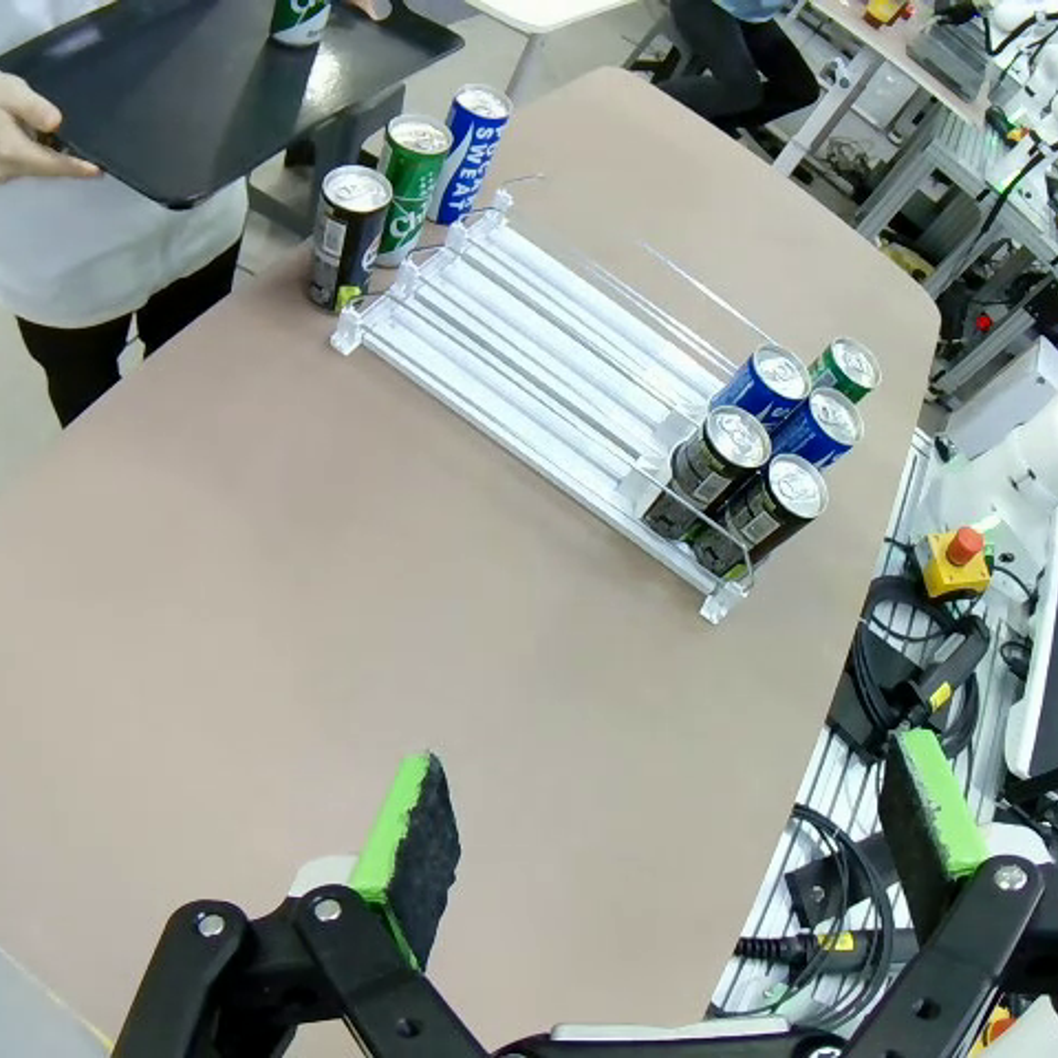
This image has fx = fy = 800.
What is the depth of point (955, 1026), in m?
0.068
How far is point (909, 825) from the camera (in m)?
0.117
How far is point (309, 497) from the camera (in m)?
0.528
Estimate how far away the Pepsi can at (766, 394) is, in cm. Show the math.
Physical span ≈ 5.1 cm
Opposite edges: (740, 368), (788, 416)
Span in pixels = √((788 - 740)² + (416 - 368)²) = 68 px
Depth = focal length × physical span / span in pixels = 800 × 5.1 / 68 = 60.0 cm
